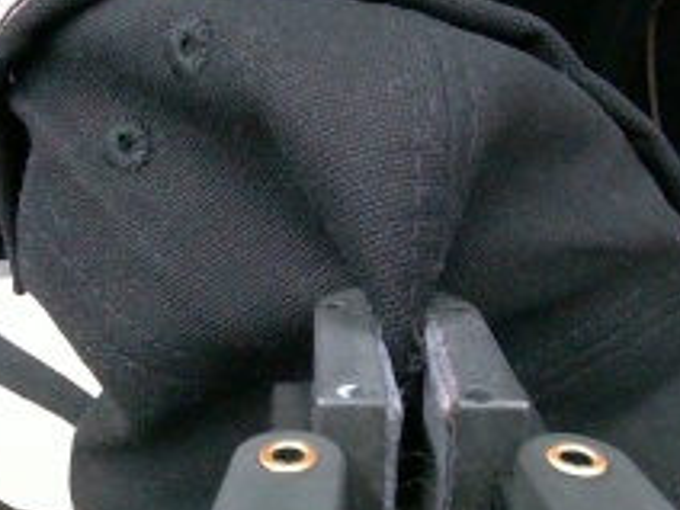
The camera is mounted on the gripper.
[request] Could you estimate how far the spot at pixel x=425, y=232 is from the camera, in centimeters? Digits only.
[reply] 10.1
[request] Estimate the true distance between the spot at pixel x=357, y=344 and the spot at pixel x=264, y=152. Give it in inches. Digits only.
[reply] 1.6
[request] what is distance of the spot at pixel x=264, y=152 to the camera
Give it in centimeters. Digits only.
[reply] 11.5
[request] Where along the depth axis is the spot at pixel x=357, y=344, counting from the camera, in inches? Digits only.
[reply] 3.6
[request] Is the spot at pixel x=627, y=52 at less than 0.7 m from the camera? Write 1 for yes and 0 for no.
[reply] 0
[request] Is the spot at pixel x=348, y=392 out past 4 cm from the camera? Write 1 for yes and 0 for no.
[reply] 1
